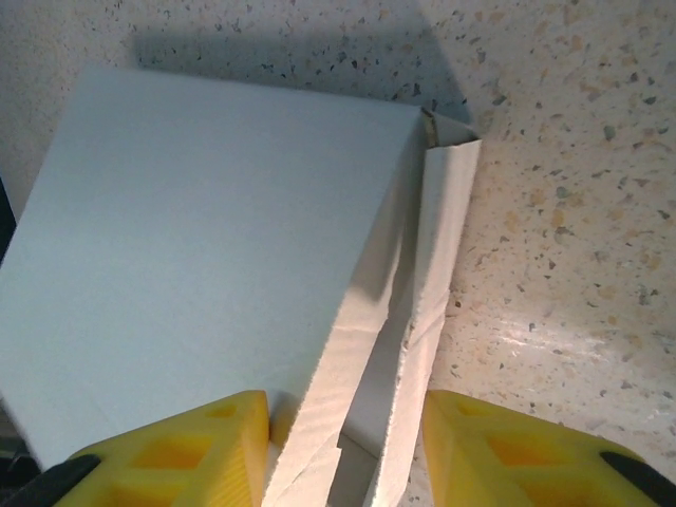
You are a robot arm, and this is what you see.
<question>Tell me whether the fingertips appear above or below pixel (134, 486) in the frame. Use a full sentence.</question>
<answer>The fingertips appear above pixel (134, 486) in the frame.</answer>
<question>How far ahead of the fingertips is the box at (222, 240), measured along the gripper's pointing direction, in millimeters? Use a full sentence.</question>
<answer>In the pointing direction, the distance still to close between the jaws and the box at (222, 240) is 44 mm.</answer>
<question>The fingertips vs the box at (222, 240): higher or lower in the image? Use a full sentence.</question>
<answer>In the image, the fingertips appear lower than the box at (222, 240).</answer>
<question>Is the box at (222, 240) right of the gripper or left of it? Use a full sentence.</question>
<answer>To grasp the box at (222, 240), the jaws have to slide left.</answer>
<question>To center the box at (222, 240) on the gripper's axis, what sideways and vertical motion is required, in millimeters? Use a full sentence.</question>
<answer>It's 36 mm left and 23 mm up in the gripper's frame.</answer>
